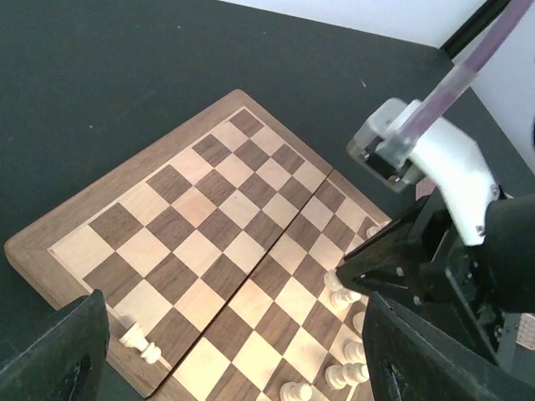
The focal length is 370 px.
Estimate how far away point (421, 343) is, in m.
0.07
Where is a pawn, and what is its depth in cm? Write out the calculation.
Location: (134, 338)
Opposite edges: (128, 331), (156, 360)
Apparent size = √((156 - 128)² + (360 - 331)²) = 40 px
Actual size ≈ 2.7 cm
Depth = focal length · actual size / apparent size = 370 · 2.7 / 40 = 25.0 cm
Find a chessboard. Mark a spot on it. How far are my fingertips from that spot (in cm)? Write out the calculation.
Where the fingertips would meet: pixel (237, 316), depth ≈ 9.6 cm
Chessboard: pixel (168, 234), depth ≈ 30.0 cm
Ahead = object depth - fingertip depth = 30.0 - 9.6 = 20.4 cm
Right of the fingertips ≈ -5.5 cm
Down from the fingertips ≈ 0.4 cm
Total distance = √(ahead² + right² + down²) = √(20.4² + (-5.5)² + 0.4²) = 21.1 cm
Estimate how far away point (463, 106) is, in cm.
68.4
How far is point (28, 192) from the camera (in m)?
0.30
